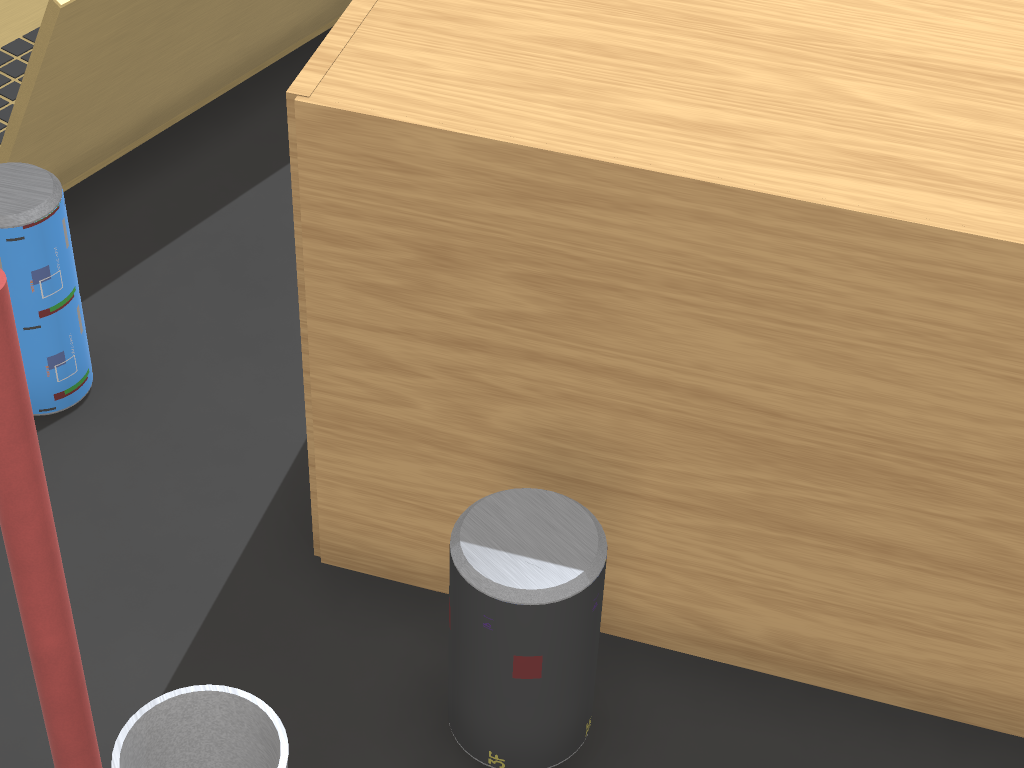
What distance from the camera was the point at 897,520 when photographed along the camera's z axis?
0.790 m

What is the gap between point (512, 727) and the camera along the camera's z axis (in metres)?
0.804

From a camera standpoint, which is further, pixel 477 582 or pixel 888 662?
pixel 888 662

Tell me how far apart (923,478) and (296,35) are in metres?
0.643

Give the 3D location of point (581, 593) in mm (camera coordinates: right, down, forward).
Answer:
(28, 86, 757)

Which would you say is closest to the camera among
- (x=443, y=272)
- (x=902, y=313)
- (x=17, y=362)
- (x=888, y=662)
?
(x=17, y=362)

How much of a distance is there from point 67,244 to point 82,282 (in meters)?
0.141

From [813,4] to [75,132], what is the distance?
47.5 centimetres

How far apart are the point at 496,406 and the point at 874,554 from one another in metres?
0.178

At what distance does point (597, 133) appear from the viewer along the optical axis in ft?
2.390

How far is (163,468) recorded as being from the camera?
968 mm

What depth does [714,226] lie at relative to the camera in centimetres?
71.9

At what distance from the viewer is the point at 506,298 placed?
0.774 metres

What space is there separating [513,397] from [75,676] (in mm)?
219

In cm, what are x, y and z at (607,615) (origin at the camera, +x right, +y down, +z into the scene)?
(4.6, 11.1, 88.4)

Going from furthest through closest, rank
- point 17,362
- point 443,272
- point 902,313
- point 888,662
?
point 888,662, point 443,272, point 902,313, point 17,362

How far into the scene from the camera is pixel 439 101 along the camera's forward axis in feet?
2.434

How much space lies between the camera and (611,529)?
0.845 meters

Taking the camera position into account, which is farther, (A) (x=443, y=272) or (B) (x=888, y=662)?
(B) (x=888, y=662)

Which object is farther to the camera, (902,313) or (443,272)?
(443,272)

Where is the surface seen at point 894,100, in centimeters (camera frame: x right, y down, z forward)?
(15.6, -11.5, 75.2)

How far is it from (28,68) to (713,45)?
0.392m

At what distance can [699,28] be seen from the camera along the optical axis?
79.0cm
